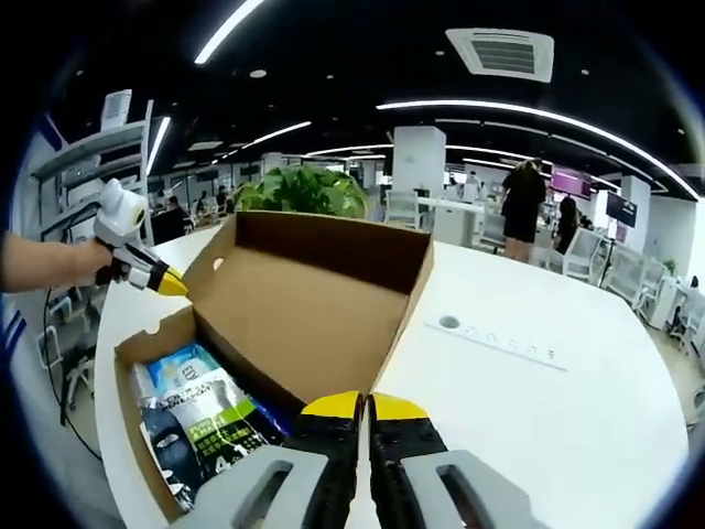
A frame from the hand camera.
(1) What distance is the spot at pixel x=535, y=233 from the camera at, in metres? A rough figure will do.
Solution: Close to 2.2 meters.
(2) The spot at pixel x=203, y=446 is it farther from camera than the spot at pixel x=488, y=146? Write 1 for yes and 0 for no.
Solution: 0
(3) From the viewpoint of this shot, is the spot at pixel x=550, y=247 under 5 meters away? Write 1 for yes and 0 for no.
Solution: 1
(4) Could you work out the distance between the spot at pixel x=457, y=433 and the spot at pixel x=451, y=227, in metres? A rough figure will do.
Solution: Around 2.9 meters.
